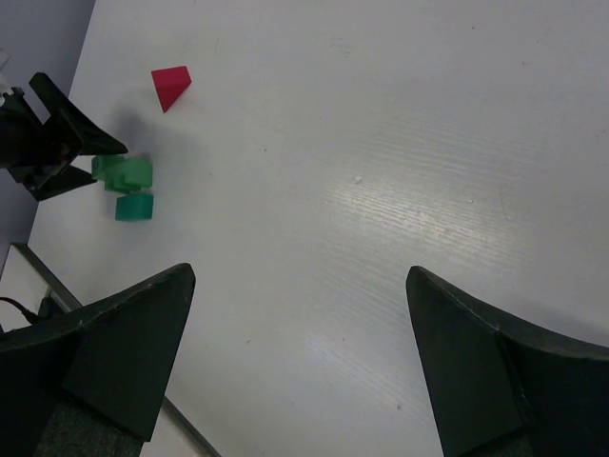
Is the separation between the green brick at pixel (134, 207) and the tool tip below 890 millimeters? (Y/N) Y
